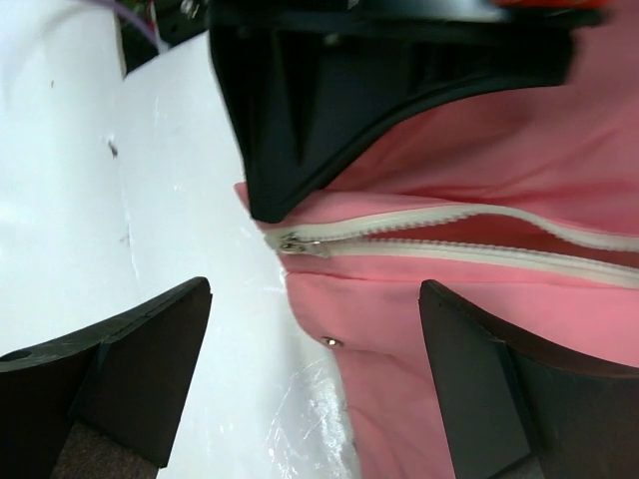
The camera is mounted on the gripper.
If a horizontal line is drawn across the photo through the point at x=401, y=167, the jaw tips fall below it.
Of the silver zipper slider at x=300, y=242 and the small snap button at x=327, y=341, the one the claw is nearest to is the silver zipper slider.
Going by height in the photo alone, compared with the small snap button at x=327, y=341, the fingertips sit higher.
